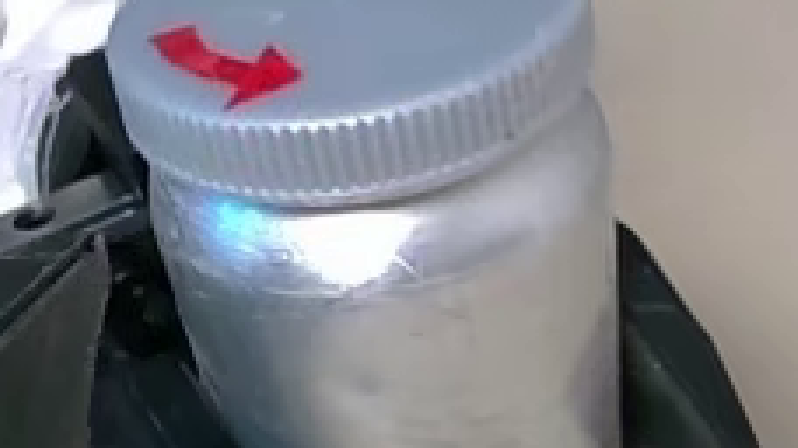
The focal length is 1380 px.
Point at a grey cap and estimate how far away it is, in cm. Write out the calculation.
Position in the image: (362, 47)
Edge pixels: (115, 83), (590, 15)
Size in pixels = sqrt((590 - 115)^2 + (83 - 15)^2) = 480 px
Actual size: about 4.8 cm
Depth = focal length * actual size / size in pixels = 1380 * 4.8 / 480 = 13.8 cm
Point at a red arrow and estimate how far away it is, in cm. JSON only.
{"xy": [267, 71], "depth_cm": 13.4}
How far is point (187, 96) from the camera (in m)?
0.13
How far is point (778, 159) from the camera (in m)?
0.36
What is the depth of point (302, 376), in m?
0.15
